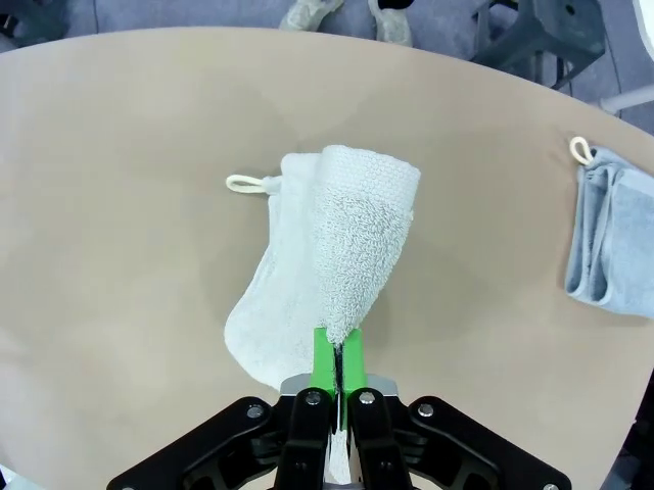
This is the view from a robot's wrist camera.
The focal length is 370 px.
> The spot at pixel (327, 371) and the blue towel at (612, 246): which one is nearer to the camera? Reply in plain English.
Between the spot at pixel (327, 371) and the blue towel at (612, 246), the one more in the foreground is the spot at pixel (327, 371).
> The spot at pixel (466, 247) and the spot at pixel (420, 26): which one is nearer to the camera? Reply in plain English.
Between the spot at pixel (466, 247) and the spot at pixel (420, 26), the one more in the foreground is the spot at pixel (466, 247).
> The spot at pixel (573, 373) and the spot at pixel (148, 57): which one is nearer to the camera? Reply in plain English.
Between the spot at pixel (573, 373) and the spot at pixel (148, 57), the one more in the foreground is the spot at pixel (148, 57).
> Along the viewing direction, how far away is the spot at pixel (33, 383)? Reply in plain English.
The distance from the camera to the spot at pixel (33, 383) is 32.5 centimeters.
